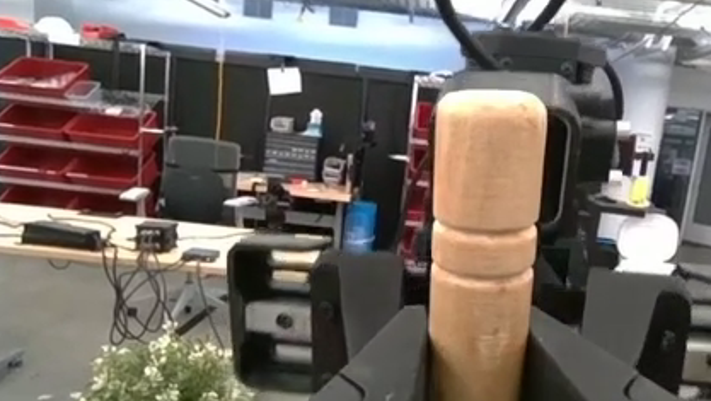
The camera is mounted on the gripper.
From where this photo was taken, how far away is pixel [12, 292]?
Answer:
Maybe 381.6 centimetres.
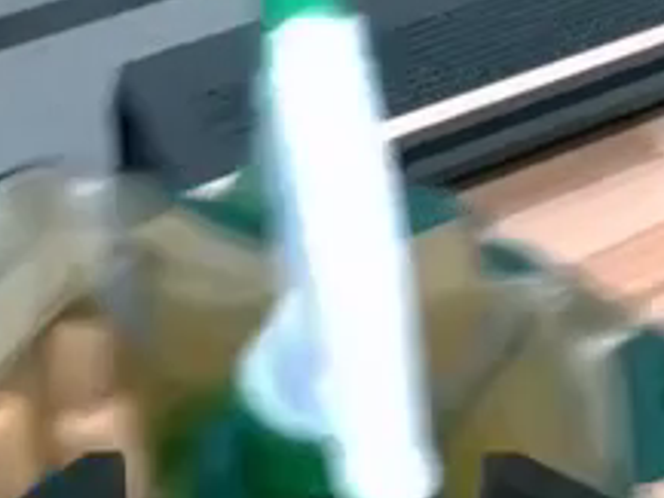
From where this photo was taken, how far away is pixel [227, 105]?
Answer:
Maybe 61.3 centimetres.
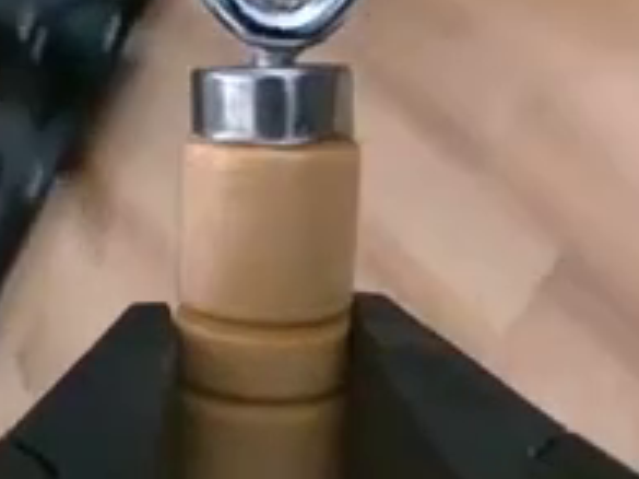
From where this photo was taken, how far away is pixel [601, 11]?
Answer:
Maybe 42.4 centimetres.
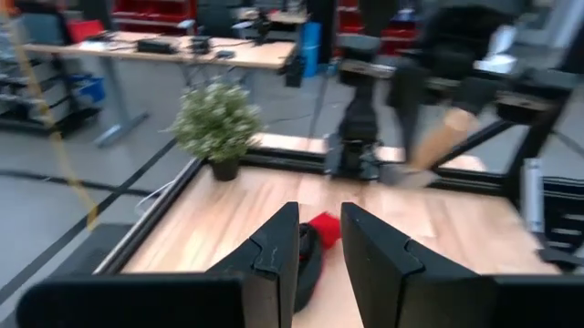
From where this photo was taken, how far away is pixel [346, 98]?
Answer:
Maybe 364.4 centimetres.
